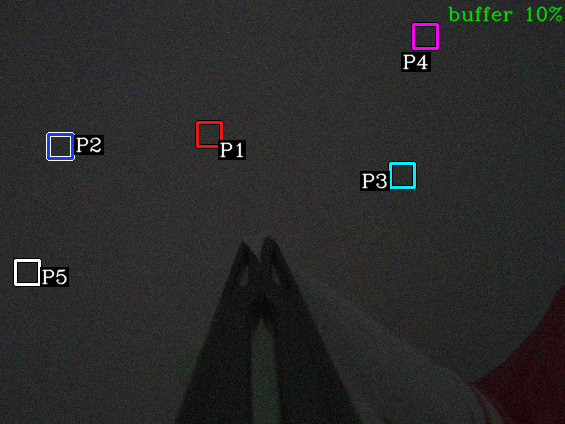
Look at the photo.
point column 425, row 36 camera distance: 37.6 cm.
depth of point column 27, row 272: 29.6 cm.
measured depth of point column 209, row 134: 35.4 cm.
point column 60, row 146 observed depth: 30.7 cm.
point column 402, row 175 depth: 43.2 cm.
